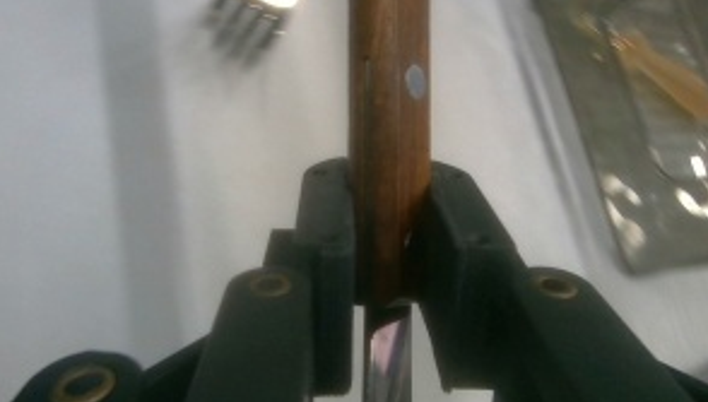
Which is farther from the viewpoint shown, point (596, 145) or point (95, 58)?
point (596, 145)

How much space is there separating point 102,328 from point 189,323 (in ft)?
0.071

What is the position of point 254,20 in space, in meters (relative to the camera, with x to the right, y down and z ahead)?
(-0.035, -0.063, 0.177)

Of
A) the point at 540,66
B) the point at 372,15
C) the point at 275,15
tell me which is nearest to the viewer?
the point at 372,15

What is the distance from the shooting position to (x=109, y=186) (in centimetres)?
14.0

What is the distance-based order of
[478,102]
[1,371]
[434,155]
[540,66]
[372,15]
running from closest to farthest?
1. [372,15]
2. [1,371]
3. [434,155]
4. [478,102]
5. [540,66]

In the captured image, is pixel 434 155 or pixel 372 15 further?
pixel 434 155

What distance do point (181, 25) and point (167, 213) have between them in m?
0.063

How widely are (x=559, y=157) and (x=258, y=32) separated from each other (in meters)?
0.146

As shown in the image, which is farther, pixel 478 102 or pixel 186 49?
pixel 478 102

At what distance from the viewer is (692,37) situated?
0.201 metres

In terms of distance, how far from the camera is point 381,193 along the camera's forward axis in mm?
83

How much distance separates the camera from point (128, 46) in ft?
0.503

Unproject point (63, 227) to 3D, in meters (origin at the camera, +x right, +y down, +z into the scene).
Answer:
(-0.075, 0.007, 0.132)

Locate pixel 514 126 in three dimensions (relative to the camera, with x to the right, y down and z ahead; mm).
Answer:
(70, -33, 231)

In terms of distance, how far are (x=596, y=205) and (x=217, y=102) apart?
17.7cm

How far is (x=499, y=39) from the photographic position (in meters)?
0.243

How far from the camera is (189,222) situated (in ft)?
0.488

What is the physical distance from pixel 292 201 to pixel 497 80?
0.119 metres

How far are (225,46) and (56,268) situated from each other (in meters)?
0.085

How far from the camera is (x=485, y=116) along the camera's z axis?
223mm

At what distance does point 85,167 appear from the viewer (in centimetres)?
13.9

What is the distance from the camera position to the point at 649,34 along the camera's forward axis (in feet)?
0.704
